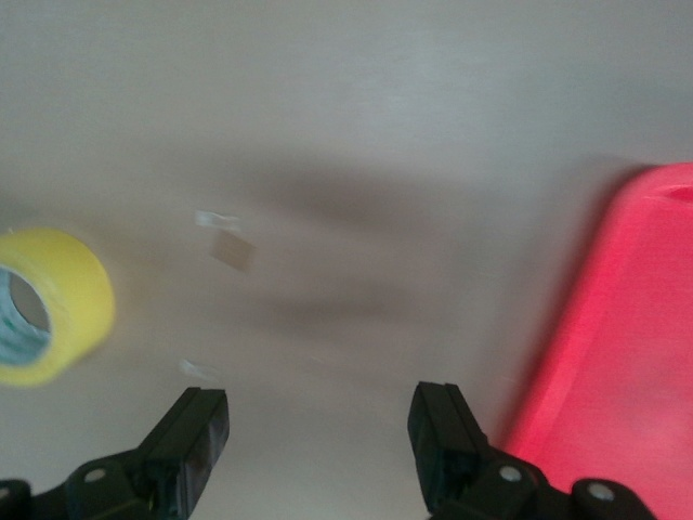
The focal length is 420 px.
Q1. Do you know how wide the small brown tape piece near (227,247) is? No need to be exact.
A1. 3cm.

